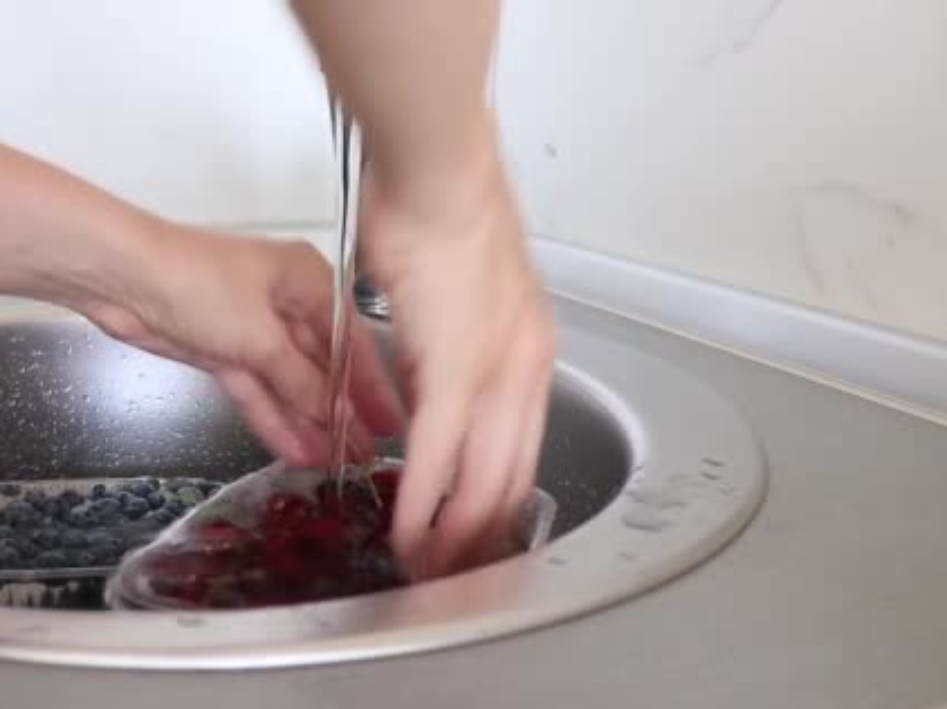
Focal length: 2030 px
depth of the pile of blueberry seen at (x=37, y=528):
90.0 centimeters
pixel (x=829, y=268) depth:
84.9 centimeters
the plastic container seen at (x=286, y=541) camera range:
76.9 centimeters
farther object (pixel (x=14, y=115) | pixel (x=414, y=5)):
pixel (x=14, y=115)
Distance (the plastic container seen at (x=286, y=541), the pile of blueberry seen at (x=37, y=528)):
17.1 centimeters
pixel (x=887, y=135) depth estimate:
80.2 centimeters
